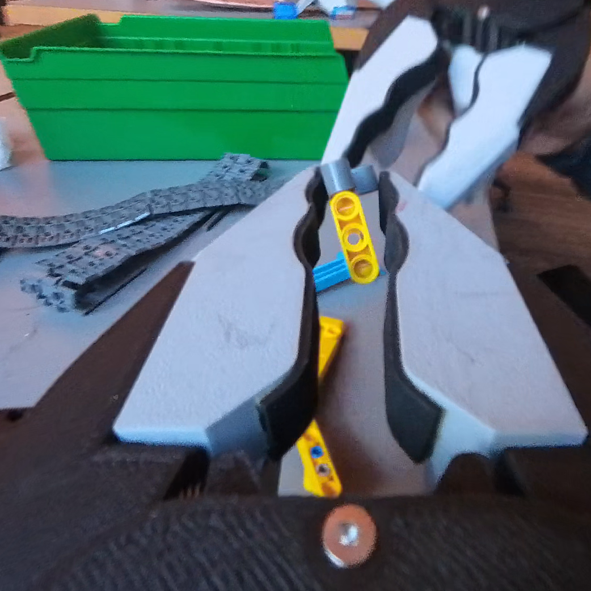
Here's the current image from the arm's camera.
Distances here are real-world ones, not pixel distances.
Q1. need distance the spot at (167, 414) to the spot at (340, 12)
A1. 748 millimeters.

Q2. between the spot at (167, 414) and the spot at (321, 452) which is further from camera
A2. The spot at (321, 452).

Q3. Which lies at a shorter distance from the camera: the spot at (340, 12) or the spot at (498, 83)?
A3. The spot at (498, 83).

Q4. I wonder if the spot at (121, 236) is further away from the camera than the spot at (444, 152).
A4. Yes.

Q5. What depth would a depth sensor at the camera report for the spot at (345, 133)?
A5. 185 millimeters.

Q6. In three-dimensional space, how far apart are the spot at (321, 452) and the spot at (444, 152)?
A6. 125 millimeters.

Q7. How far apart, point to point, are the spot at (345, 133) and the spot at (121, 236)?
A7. 188 millimeters.

